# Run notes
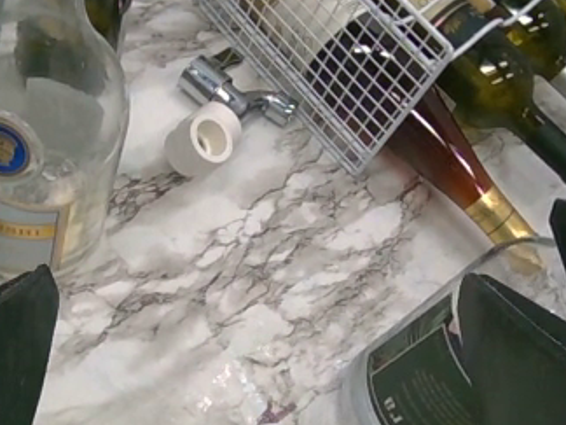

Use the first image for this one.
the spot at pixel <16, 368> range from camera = 129 mm.
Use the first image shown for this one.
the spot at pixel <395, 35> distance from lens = 433 mm.
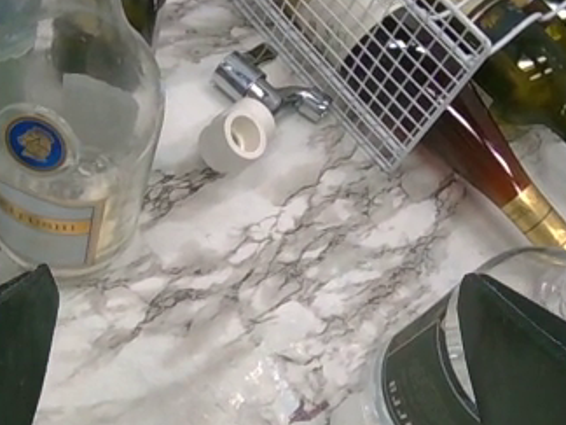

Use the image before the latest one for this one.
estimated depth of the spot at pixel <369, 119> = 485 mm.
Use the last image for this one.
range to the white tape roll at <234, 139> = 459 mm.
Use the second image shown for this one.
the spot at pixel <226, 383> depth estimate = 411 mm.
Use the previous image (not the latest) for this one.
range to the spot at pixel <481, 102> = 541 mm.
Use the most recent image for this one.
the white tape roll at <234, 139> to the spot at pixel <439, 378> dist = 208 mm.
